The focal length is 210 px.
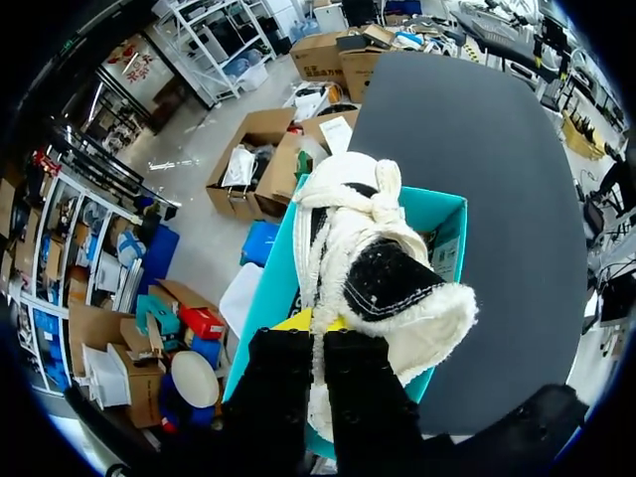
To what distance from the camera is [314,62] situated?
1.358 metres

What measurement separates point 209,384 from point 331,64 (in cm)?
229.1

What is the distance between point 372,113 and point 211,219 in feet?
5.076

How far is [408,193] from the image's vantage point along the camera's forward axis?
23.3cm

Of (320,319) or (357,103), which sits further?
(357,103)

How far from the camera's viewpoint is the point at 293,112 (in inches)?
47.88

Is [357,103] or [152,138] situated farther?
[152,138]

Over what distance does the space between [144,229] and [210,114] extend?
191.5 centimetres

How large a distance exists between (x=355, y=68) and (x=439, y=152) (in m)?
1.325

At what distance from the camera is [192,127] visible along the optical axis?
246.1 cm

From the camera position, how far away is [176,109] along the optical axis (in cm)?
302.3

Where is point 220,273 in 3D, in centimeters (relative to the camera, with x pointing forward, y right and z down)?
(138.5, -72.5, 29.4)

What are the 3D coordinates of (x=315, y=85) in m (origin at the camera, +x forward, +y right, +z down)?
(1.470, -0.039, -1.253)

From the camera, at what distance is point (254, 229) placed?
3.820ft

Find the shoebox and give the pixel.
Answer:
[449,227]

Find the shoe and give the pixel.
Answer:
(383, 273)

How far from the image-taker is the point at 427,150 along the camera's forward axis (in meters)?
0.393

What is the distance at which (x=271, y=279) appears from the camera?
0.253 meters

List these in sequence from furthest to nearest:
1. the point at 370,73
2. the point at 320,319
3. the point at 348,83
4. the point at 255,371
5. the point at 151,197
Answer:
the point at 151,197 → the point at 348,83 → the point at 370,73 → the point at 320,319 → the point at 255,371
